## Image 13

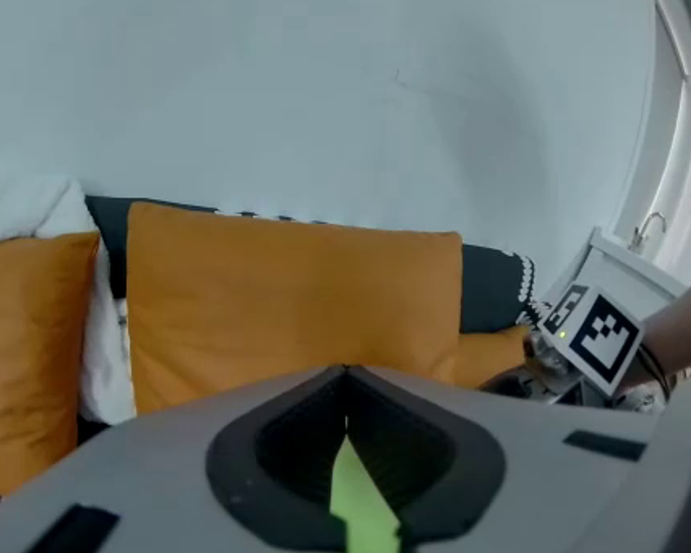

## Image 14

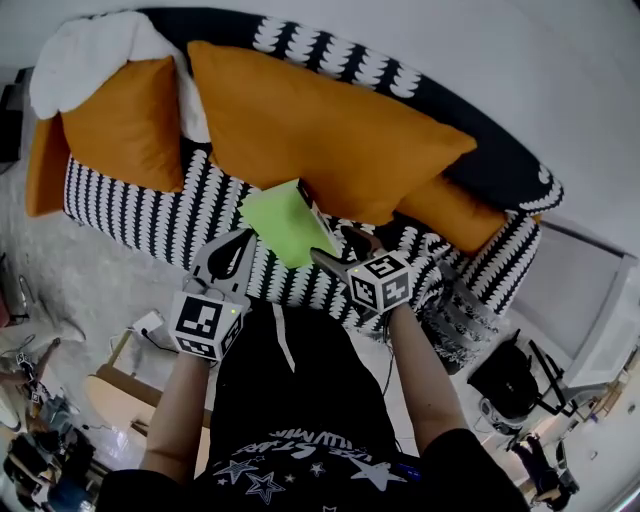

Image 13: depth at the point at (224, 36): 0.252 meters.
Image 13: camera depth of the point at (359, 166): 0.418 meters.
